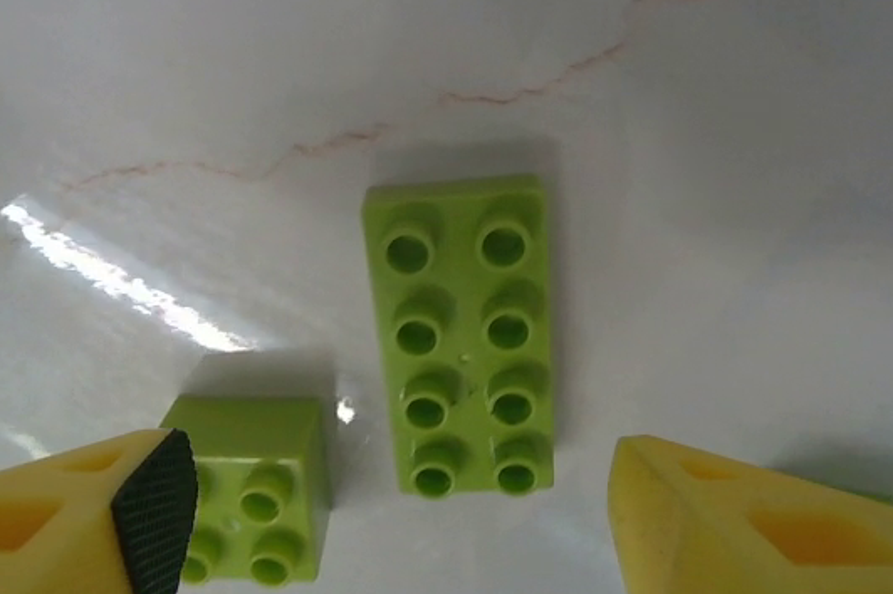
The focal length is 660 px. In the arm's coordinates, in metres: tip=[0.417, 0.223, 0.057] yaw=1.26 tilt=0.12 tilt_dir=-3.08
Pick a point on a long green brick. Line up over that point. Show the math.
Long green brick: pixel (460, 336)
Where the gripper would land: (405, 356)
Offset right in the image ≈ 0.009 m
Offset up in the image ≈ 0.004 m
Image right, in the arm's axes = (cos(yaw), sin(yaw)) = (cos(1.26), sin(1.26)) = (0.306, 0.952)
Image up, in the arm's axes = (-sin(yaw), cos(yaw)) = (-0.952, 0.306)
Move = offset right · image right + offset up · image up = 0.009 · (0.306, 0.952) + 0.004 · (-0.952, 0.306) = (-0.001, 0.010) m
New position = tip + move = (0.417, 0.223) + (-0.001, 0.010) = (0.416, 0.233) m
Length of the move = √((-0.001)² + 0.010²) = 0.010 m
Lined up before the move (within 0.02 m)? 0.010 < 0.02, so yes
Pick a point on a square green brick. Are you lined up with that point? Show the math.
Square green brick: pixel (250, 487)
Where the gripper would land: (405, 356)
Offset right in the image ≈ -0.029 m
Offset up in the image ≈ -0.025 m
Image right, in the arm's axes = (cos(yaw), sin(yaw)) = (cos(1.26), sin(1.26)) = (0.306, 0.952)
Image up, in the arm's axes = (-sin(yaw), cos(yaw)) = (-0.952, 0.306)
Move = offset right · image right + offset up · image up = -0.029 · (0.306, 0.952) + (-0.025) · (-0.952, 0.306) = (0.015, -0.035) m
New position = tip + move = (0.417, 0.223) + (0.015, -0.035) = (0.432, 0.188) m
Length of the move = √(0.015² + (-0.035)²) = 0.038 m
Lined up (within 0.02 m)? 0.038 ≥ 0.02, so no
